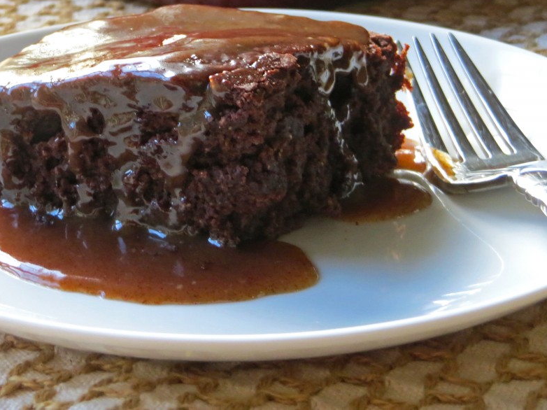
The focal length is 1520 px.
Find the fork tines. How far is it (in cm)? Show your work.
Pixel: (465, 111)
Opposite edges: (413, 39), (509, 165)
Span in pixels = √((509 − 413)² + (165 − 39)²) = 158 px
Physical span ≈ 4.1 cm
Distance = focal length × physical span ÷ span in pixels = 1520 × 4.1 ÷ 158 = 39.4 cm
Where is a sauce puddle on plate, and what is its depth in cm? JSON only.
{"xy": [161, 252], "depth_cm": 35.3}
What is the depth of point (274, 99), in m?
0.352
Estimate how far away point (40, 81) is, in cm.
35.9
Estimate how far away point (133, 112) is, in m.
0.354
